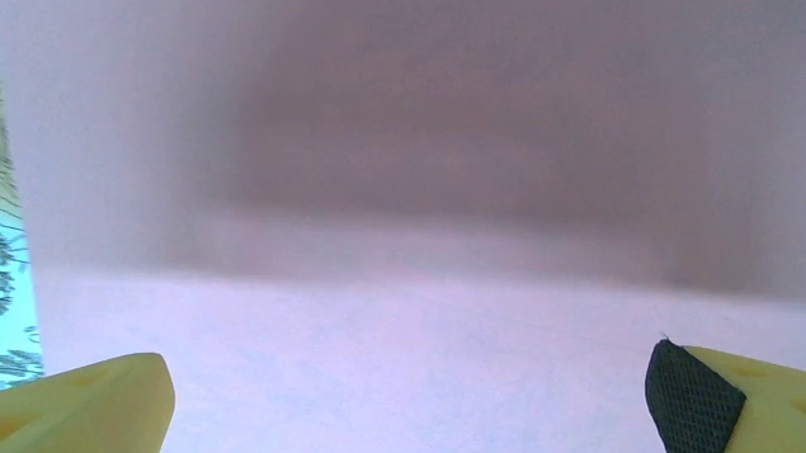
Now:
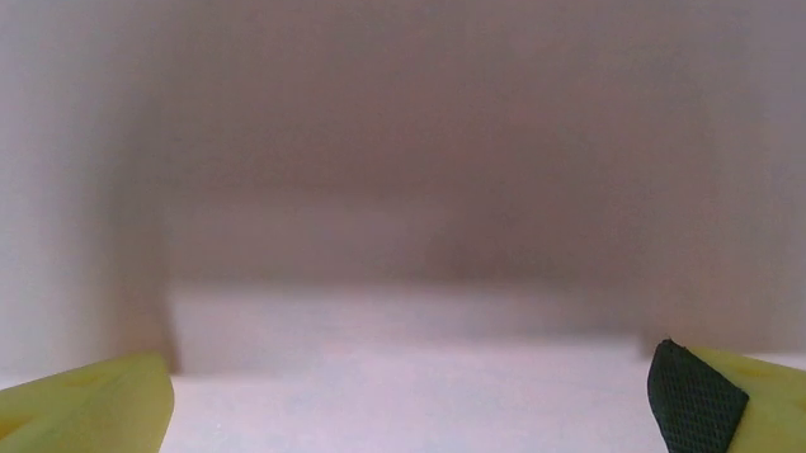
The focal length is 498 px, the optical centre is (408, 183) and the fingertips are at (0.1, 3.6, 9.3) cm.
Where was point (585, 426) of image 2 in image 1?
[572, 371]
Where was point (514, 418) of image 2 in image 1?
[508, 358]
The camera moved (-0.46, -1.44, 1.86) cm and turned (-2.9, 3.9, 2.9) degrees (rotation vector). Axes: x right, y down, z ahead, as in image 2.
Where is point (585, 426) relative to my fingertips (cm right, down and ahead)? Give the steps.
Same point in image 1: (572, 371)
Lens distortion: small
Without the rotation = (572, 371) rotated by (2.9, -3.9, -2.9) degrees = (541, 332)
Disparity in y = 332 - 426 = -94 px
Pixels from centre = 332 - 183 = 149 px
Depth = (focal length * move down - pixels from centre * move ahead) / disparity = (498 * (-1.44) - 149 * 1.86) / (-94) = (-717.12 - 277.14) / (-94) = -994.26 / (-94) = 10.6 cm
Right of the camera = (x - centre x) * depth / focal length = (585 - 408) * 10.6 / 498 = 3.8 cm
Down from the camera = (y - centre y) * depth / focal length = (426 - 183) * 10.6 / 498 = 5.2 cm
From the fingertips = (right, down, depth) - fingertips = (3.8, 5.2, 10.6) - (0.1, 3.6, 9.3) = (3.7, 1.6, 1.3) cm
Between the fingers? no
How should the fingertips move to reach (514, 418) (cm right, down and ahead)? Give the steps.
Same point in image 1: (508, 358)
Lens distortion: small
Without the rotation = (508, 358) rotated by (2.9, -3.9, -2.9) degrees = (480, 324)
Disparity in y = 324 - 418 = -94 px
Pixels from centre = 324 - 183 = 141 px
Depth = (focal length * move down - pixels from centre * move ahead) / disparity = (498 * (-1.44) - 141 * 1.86) / (-94) = (-717.12 - 262.26) / (-94) = -979.38 / (-94) = 10.4 cm
Right of the camera = (x - centre x) * depth / focal length = (514 - 408) * 10.4 / 498 = 2.2 cm
Down from the camera = (y - centre y) * depth / focal length = (418 - 183) * 10.4 / 498 = 4.9 cm
From the fingertips = (right, down, depth) - fingertips = (2.2, 4.9, 10.4) - (0.1, 3.6, 9.3) = (2.1, 1.3, 1.1) cm
Between the fingers? maybe
